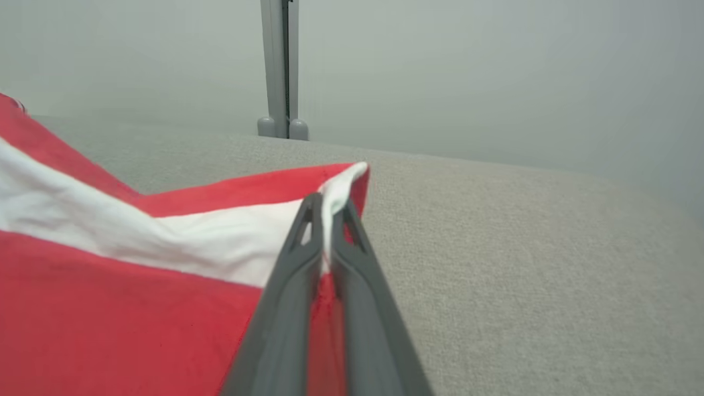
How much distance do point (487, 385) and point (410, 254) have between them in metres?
0.102

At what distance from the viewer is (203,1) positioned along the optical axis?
0.542 meters

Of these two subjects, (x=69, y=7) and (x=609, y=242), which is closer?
(x=609, y=242)

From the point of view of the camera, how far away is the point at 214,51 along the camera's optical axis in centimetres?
59.8

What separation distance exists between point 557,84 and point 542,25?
0.360 feet

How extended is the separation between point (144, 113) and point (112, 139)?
395 millimetres

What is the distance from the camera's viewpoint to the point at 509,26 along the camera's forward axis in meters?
0.533

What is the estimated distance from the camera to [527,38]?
0.541 metres

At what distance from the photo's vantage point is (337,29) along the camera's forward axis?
0.562 m

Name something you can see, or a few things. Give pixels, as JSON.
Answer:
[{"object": "garment", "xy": [57, 309]}]

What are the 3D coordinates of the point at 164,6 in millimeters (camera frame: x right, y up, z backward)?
(-337, 346, -549)

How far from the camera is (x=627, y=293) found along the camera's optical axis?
0.271 m

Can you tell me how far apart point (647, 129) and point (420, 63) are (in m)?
0.438

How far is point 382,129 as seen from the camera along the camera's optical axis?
2.219ft

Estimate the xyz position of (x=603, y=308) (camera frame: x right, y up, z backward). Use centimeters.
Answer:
(18.9, -8.3, -25.7)

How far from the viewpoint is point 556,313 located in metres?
0.248

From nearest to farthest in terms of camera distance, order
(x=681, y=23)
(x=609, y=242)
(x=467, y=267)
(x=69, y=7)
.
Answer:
(x=467, y=267), (x=609, y=242), (x=681, y=23), (x=69, y=7)

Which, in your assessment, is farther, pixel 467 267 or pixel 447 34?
pixel 447 34
